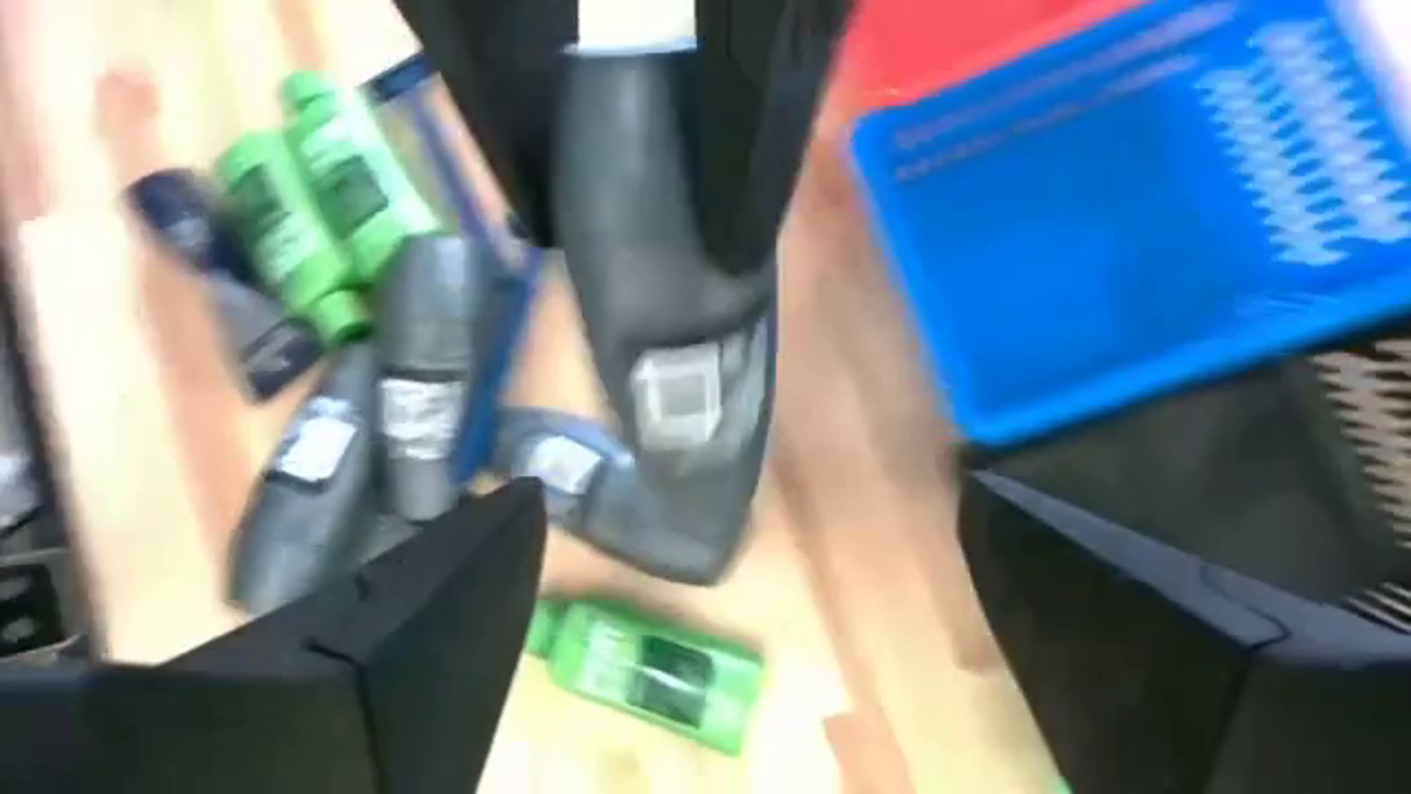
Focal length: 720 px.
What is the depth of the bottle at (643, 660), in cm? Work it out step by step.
Physical span: about 3.4 cm
Edges: (626, 711), (658, 620)
Span in the image = sqrt((658 - 626)^2 + (711 - 620)^2) = 96 px
Depth = focal length * physical span / span in the image = 720 * 3.4 / 96 = 25.5 cm
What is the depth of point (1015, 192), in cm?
28.0
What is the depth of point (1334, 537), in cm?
25.3
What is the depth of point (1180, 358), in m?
0.22
